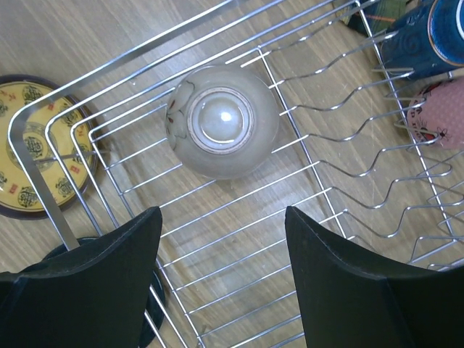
Suppose a half-photo thumbnail must exclude the blue cup. Which half, left or right, should it show?
Options: left | right

left

To push the plate at (19, 203) off the nearer of the photo's left and right edges, which side of it do I poke, right or left?
Options: right | left

right

A stop to keep the blue cup from being shoved away by the gripper should go on which side of the blue cup, left or right, in the camera's view?
Options: right | left

right

